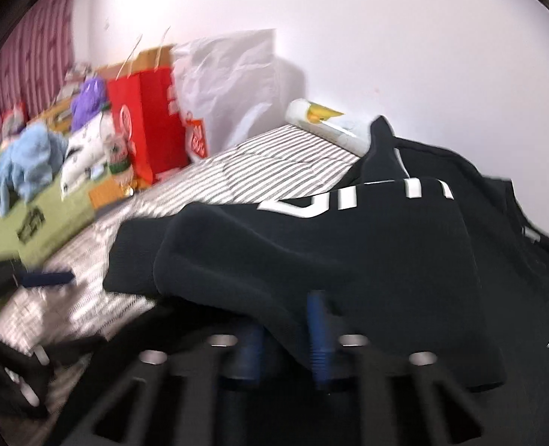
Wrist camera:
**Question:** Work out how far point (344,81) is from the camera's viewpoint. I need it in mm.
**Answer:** Around 319 mm

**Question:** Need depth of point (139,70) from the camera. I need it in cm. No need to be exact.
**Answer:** Around 47 cm

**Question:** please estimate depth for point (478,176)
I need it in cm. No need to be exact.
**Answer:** Around 22 cm

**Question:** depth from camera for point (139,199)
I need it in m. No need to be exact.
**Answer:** Around 0.23 m

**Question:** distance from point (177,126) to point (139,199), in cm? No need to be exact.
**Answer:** Around 31 cm

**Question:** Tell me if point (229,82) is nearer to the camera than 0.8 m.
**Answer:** Yes

